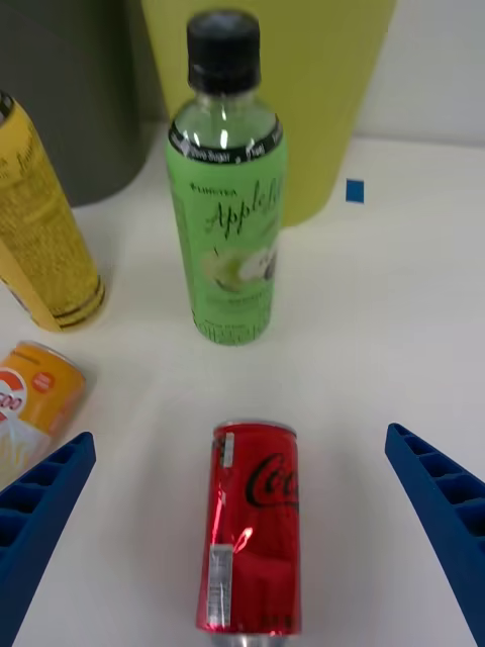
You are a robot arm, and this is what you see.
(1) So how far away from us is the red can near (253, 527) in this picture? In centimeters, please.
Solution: 19.1 centimeters from the camera.
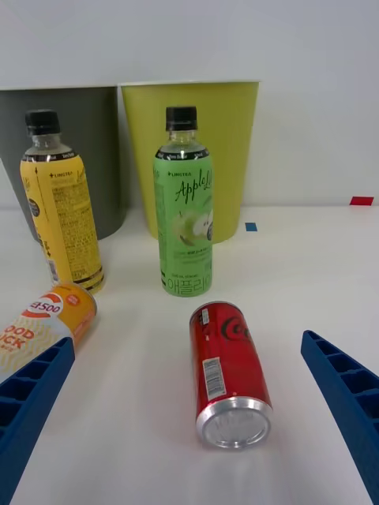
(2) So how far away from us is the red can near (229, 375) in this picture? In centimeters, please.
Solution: 20.1 centimeters from the camera.
